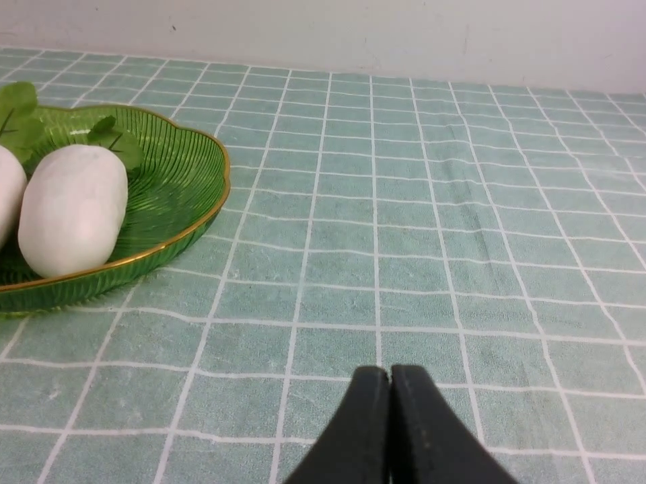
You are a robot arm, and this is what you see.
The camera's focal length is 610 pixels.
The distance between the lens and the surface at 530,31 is 70.2 centimeters.
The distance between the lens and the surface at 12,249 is 38.9 centimeters.
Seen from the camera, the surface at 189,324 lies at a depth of 35.0 centimeters.
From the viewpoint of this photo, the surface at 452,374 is 32.2 centimeters away.
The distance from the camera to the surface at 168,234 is 41.5 centimeters.
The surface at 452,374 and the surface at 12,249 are 27.4 centimeters apart.
